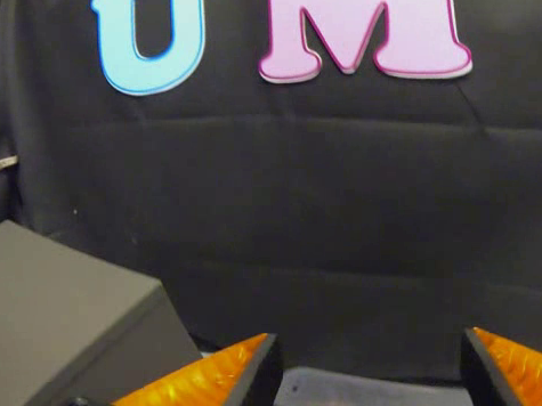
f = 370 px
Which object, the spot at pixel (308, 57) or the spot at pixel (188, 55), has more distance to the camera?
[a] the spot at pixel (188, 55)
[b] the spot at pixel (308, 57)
a
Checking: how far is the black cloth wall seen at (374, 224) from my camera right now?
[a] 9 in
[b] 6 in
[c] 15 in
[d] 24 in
d
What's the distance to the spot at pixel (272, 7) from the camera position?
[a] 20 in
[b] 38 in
a
